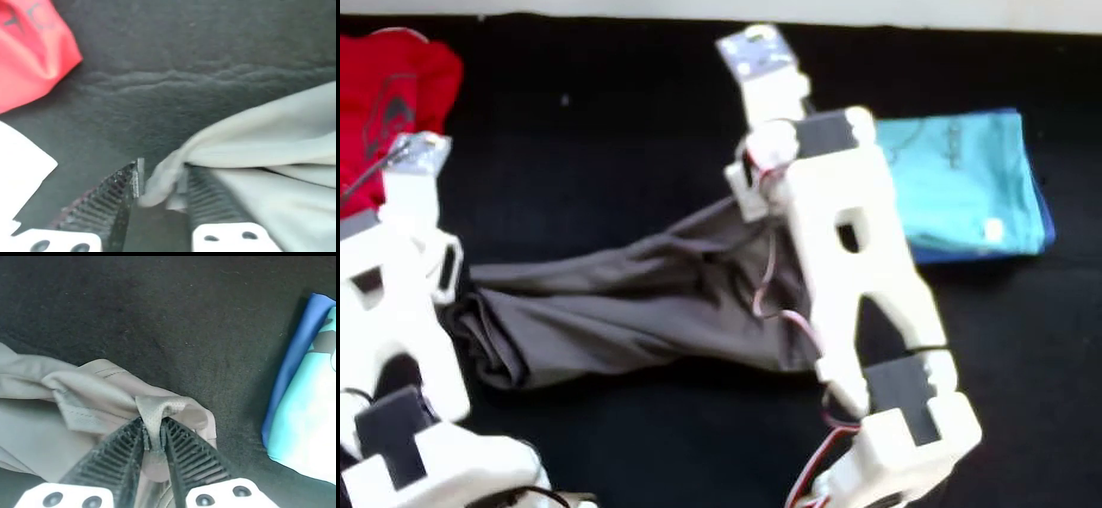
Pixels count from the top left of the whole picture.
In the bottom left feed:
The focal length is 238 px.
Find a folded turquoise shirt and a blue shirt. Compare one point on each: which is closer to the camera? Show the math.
Folded turquoise shirt: at (307, 414), depth ≈ 19.6 cm
Blue shirt: at (294, 356), depth ≈ 22.7 cm
Depths: 19.6 < 22.7
Answer: folded turquoise shirt
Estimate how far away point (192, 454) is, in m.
0.09
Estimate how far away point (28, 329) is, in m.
0.23
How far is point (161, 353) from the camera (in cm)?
23.4
